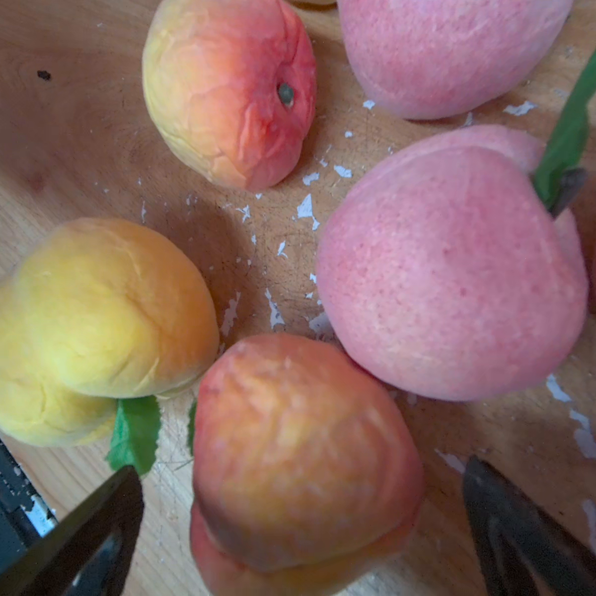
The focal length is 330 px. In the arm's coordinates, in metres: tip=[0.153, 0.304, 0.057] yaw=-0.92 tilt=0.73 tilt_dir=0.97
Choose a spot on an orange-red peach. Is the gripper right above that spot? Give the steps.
Orange-red peach: at (309, 470)
Spot straight below the gripper: (306, 482)
Offset right in the image ~ 0.005 m
Offset up in the image ~ 0.007 m
Image right, in the arm's axes = (cos(yaw), sin(yaw)) = (cos(-0.92), sin(-0.92)) = (0.606, -0.796)
Image up, in the arm's axes = (-sin(yaw), cos(yaw)) = (0.796, 0.606)
Move = offset right * image right + offset up * image up = 0.005 * (0.606, -0.796) + 0.007 * (0.796, 0.606) = (0.009, 0.000) m
Target = tip + move = (0.153, 0.304) + (0.009, 0.000) = (0.162, 0.304) m
Distance to move = sqrt(0.009**2 + 0.000**2) = 0.009 m
Lined up (within 0.02 m)? 0.009 < 0.02, so yes
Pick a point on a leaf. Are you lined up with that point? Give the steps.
Leaf: at (136, 431)
Spot straight below the gripper: (306, 482)
Offset right in the image ~ -0.056 m
Offset up in the image ~ 0.011 m
Image right, in the arm's axes = (cos(yaw), sin(yaw)) = (cos(-0.92), sin(-0.92)) = (0.606, -0.796)
Image up, in the arm's axes = (-sin(yaw), cos(yaw)) = (0.796, 0.606)
Move = offset right * image right + offset up * image up = -0.056 * (0.606, -0.796) + 0.011 * (0.796, 0.606) = (-0.025, 0.051) m
Target = tip + move = (0.153, 0.304) + (-0.025, 0.051) = (0.128, 0.355) m
Distance to move = sqrt((-0.025)**2 + 0.051**2) = 0.057 m
Lined up (within 0.02 m)? 0.057 >= 0.02, so no
